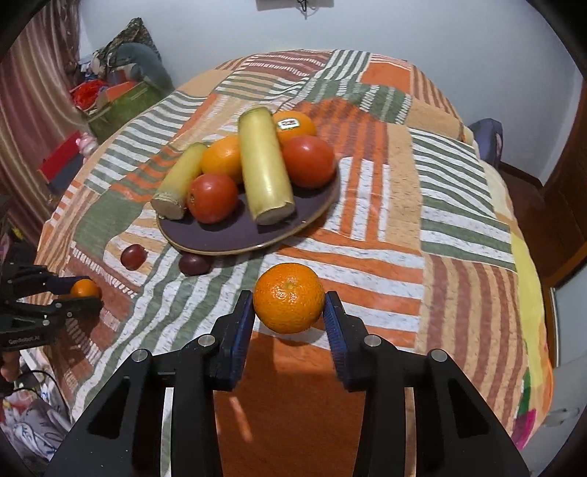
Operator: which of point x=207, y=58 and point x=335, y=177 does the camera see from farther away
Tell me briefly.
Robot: The more distant is point x=207, y=58.
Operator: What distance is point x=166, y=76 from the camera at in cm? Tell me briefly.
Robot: Roughly 105.0 cm from the viewpoint.
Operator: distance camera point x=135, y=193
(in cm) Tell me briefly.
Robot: The camera is 26.5 cm from point x=135, y=193.
